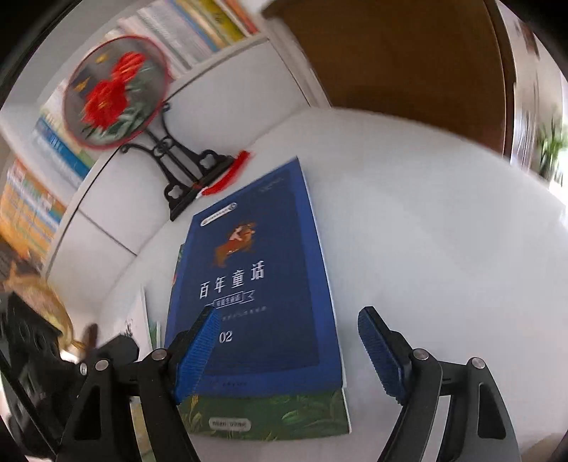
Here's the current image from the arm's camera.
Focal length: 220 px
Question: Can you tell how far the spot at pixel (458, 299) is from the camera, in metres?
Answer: Maybe 0.100 metres.

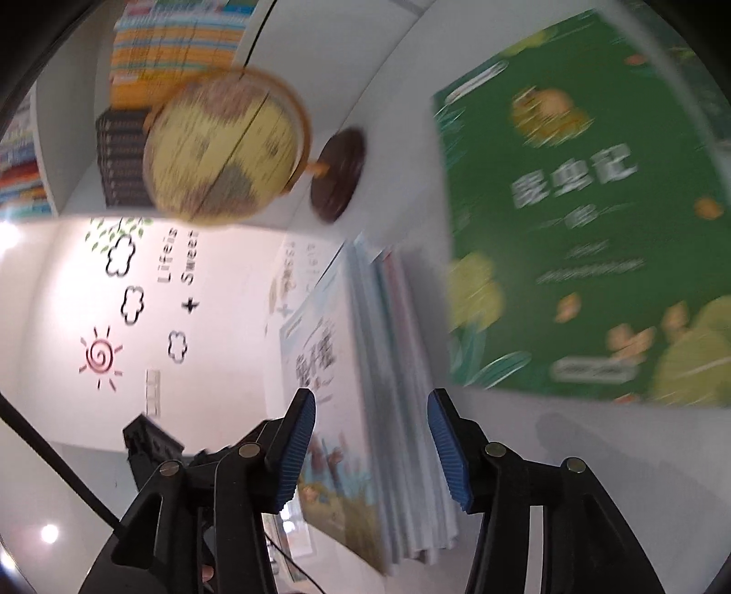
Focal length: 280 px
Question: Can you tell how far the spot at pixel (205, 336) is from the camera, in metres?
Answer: Maybe 1.367 metres.

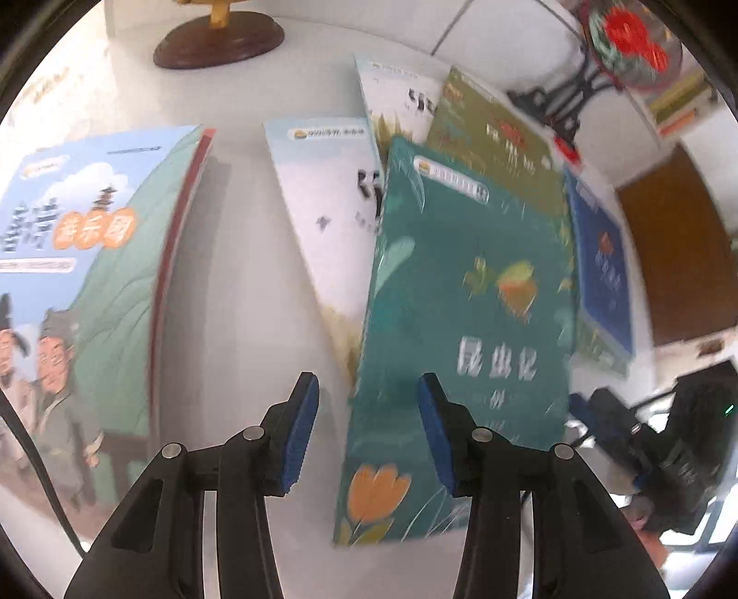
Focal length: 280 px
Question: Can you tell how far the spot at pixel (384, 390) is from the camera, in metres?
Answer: Maybe 0.117 metres.

